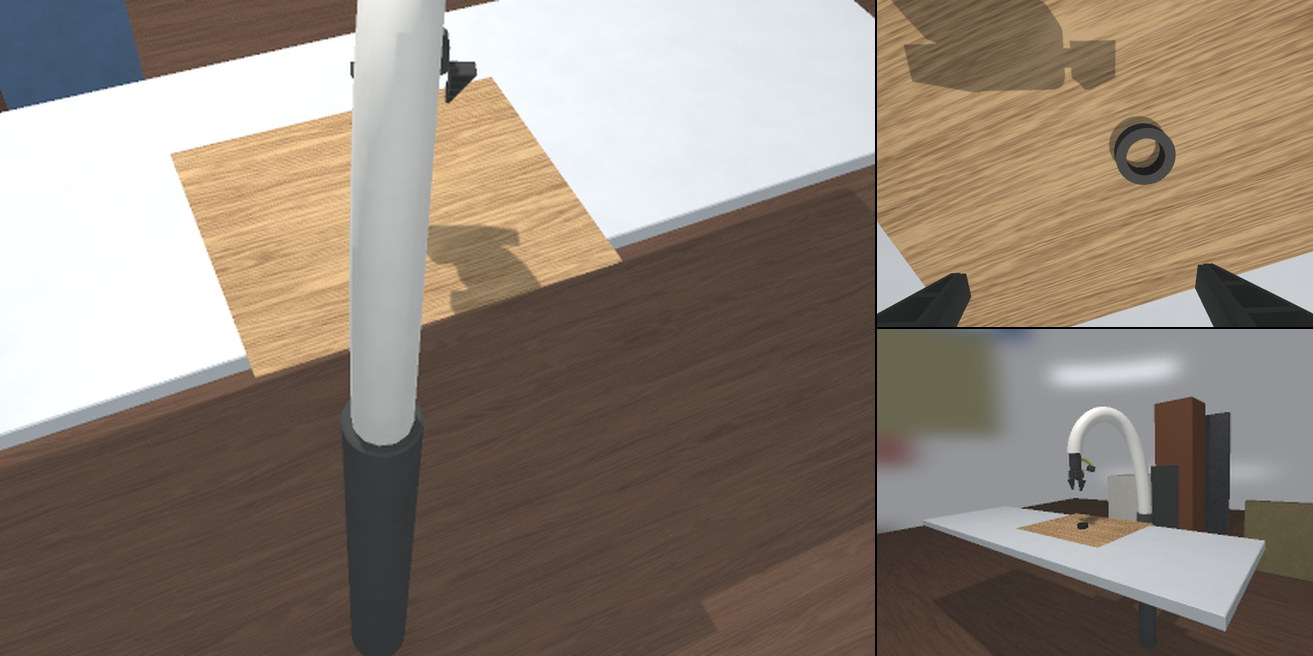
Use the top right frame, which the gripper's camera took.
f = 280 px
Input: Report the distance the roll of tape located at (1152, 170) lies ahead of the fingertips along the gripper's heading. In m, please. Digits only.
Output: 0.149
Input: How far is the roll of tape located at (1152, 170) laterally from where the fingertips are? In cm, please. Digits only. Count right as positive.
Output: 5.8
